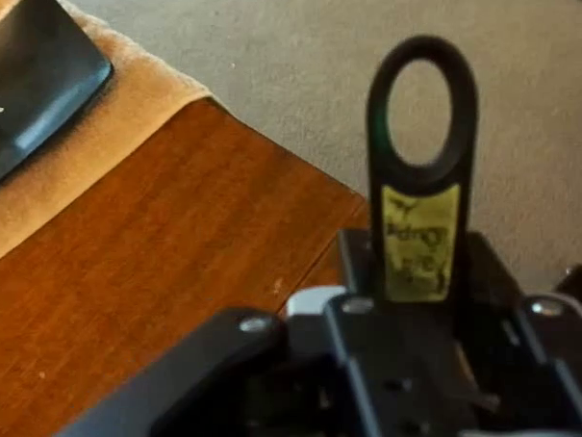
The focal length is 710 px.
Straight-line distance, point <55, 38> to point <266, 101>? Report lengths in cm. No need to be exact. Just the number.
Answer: 89
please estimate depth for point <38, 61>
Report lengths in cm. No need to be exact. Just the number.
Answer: 45
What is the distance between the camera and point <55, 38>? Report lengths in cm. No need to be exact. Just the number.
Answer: 45
